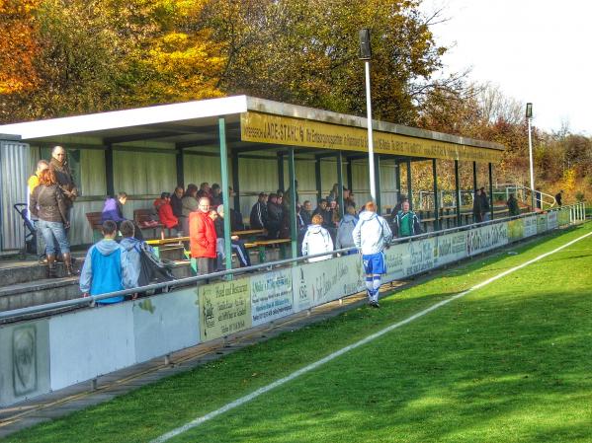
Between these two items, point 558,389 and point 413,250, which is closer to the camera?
point 558,389

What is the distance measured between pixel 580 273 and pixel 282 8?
77.1 ft

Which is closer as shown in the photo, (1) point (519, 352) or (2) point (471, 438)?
(2) point (471, 438)

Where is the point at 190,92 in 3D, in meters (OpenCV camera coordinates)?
(-3.95, -4.84, 36.40)

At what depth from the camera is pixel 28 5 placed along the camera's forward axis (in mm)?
31043

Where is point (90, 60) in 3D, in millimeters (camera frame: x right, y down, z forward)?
(-7079, -5547, 33559)

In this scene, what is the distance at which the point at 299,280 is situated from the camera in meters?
15.7

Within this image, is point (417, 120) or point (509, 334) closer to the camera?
point (509, 334)

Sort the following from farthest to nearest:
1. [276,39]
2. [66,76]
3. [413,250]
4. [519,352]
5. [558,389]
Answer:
[276,39] → [66,76] → [413,250] → [519,352] → [558,389]

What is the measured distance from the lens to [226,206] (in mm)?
16515

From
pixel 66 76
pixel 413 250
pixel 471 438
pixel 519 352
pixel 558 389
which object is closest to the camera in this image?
pixel 471 438

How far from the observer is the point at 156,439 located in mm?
7589

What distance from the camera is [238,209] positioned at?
25031mm

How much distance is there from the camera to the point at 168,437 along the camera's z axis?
7624mm

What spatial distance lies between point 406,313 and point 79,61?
70.9 ft

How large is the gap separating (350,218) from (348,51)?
22702 mm

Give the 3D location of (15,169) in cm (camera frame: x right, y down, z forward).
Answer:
(-537, -100, 1864)

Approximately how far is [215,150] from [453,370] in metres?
15.8

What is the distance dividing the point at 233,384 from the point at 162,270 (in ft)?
11.5

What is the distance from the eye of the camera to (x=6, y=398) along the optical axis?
8499 millimetres

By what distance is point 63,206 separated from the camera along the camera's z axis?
15404 millimetres

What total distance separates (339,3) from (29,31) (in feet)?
51.9

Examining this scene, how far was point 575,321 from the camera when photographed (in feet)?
43.5
